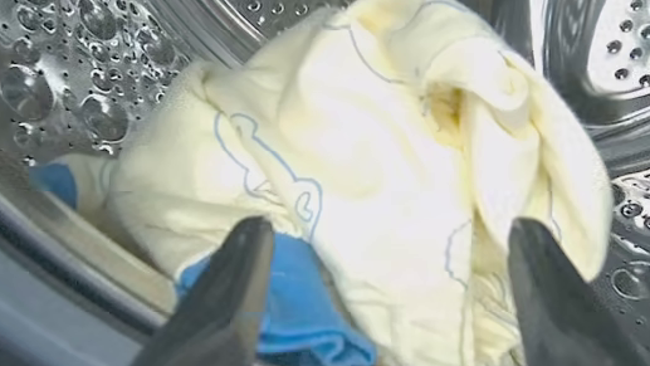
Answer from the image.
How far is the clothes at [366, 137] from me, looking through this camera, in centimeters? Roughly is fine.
18 cm
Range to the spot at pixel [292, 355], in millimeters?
168 mm
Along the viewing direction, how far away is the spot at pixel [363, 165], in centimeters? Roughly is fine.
18 cm
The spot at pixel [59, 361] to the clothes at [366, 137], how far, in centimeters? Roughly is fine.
10 cm
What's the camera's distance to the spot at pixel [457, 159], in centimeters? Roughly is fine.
18 cm
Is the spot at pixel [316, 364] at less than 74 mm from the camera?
No
